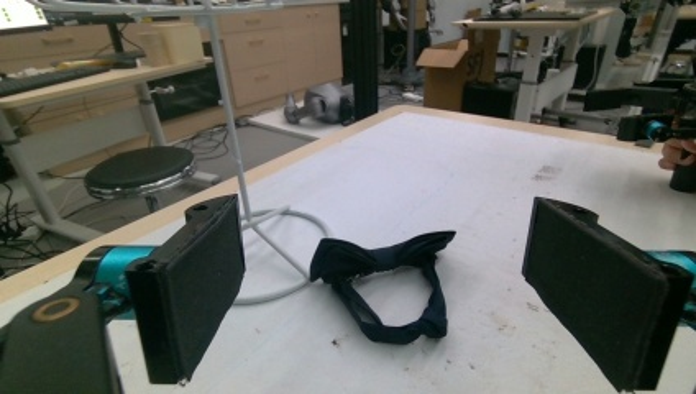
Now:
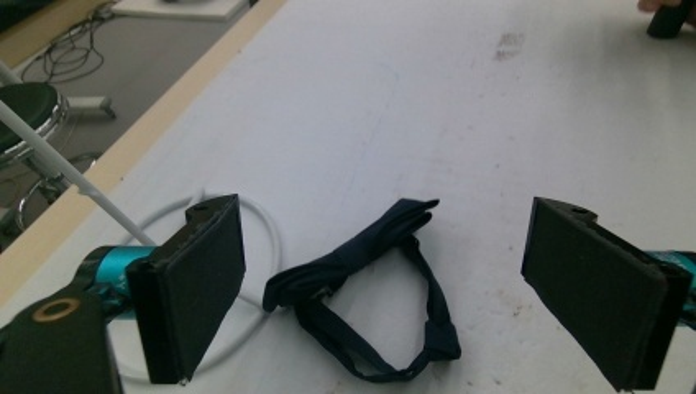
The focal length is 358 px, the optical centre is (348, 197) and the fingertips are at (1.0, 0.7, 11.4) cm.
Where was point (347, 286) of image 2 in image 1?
[372, 283]
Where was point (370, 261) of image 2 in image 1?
[395, 266]
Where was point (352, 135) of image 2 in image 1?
[406, 200]
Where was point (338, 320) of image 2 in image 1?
[359, 296]
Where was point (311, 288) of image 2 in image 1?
[347, 268]
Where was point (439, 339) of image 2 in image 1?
[431, 314]
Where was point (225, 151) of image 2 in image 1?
[311, 190]
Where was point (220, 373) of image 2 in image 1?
[263, 308]
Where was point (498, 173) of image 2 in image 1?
[513, 244]
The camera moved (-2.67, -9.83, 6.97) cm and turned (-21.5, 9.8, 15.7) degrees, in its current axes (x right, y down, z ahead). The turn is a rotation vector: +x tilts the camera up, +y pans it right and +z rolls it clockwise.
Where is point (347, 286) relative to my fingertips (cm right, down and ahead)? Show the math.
Match in image 1: (372, 283)
Lens distortion: small
Corrected for the turn = (372, 283) rotated by (21.5, -9.8, -15.7) degrees = (314, 147)
Disparity in y = 147 − 286 = -139 px
Pixels from centre = 147 − 197 = -50 px
Depth = (focal length × move down − pixels from centre × move ahead) ÷ disparity = (358 × (-9.83) − (-50) × 6.97) ÷ (-139) = (-3519.14 − (-348.5)) ÷ (-139) = -3170.64 ÷ (-139) = 22.8 cm
Right of the camera = (x − centre x) × depth ÷ focal length = (347 − 348) × 22.8 ÷ 358 = -0.1 cm
Down from the camera = (y − centre y) × depth ÷ focal length = (286 − 197) × 22.8 ÷ 358 = 5.7 cm
Offset = (right, down, depth) − fingertips = (-0.1, 5.7, 22.8) − (1.0, 0.7, 11.4) = (-1.1, 5.0, 11.4) cm
Between the fingers? no
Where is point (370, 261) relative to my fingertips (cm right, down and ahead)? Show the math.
Match in image 1: (395, 266)
Lens distortion: small
Corrected for the turn = (395, 266) rotated by (21.5, -9.8, -15.7) degrees = (332, 125)
Disparity in y = 125 − 261 = -136 px
Pixels from centre = 125 − 197 = -72 px
Depth = (focal length × move down − pixels from centre × move ahead) ÷ disparity = (358 × (-9.83) − (-72) × 6.97) ÷ (-136) = (-3519.14 − (-501.84)) ÷ (-136) = -3017.3 ÷ (-136) = 22.2 cm
Right of the camera = (x − centre x) × depth ÷ focal length = (370 − 348) × 22.2 ÷ 358 = 1.4 cm
Down from the camera = (y − centre y) × depth ÷ focal length = (261 − 197) × 22.2 ÷ 358 = 4.0 cm
Offset = (right, down, depth) − fingertips = (1.4, 4.0, 22.2) − (1.0, 0.7, 11.4) = (0.4, 3.3, 10.8) cm
Between the fingers? no
